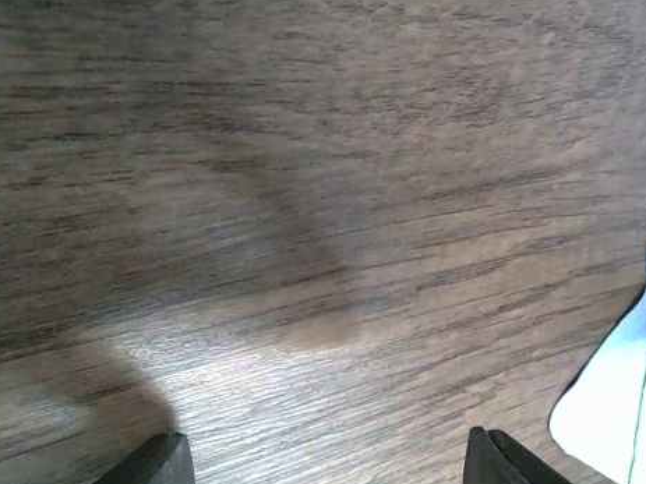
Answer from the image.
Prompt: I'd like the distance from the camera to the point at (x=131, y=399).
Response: about 8.9cm

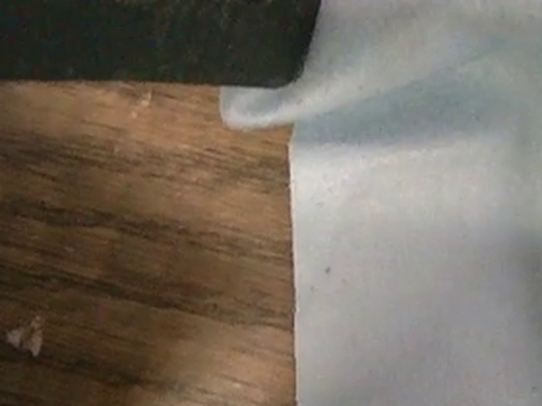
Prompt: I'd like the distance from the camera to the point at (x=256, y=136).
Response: about 11.0cm

